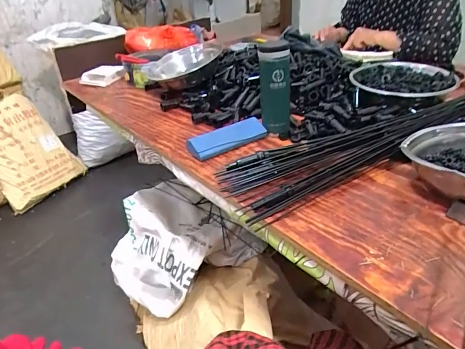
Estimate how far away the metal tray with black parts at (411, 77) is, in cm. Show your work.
Edge pixels: (349, 74), (459, 84)
True size ≈ 24.7 cm
Size in the image = √((459 - 349)² + (84 - 74)²) = 110 px
Focal length ≈ 350 px
Distance from the camera = focal length × true size / size in the image = 350 × 24.7 / 110 = 78.6 cm
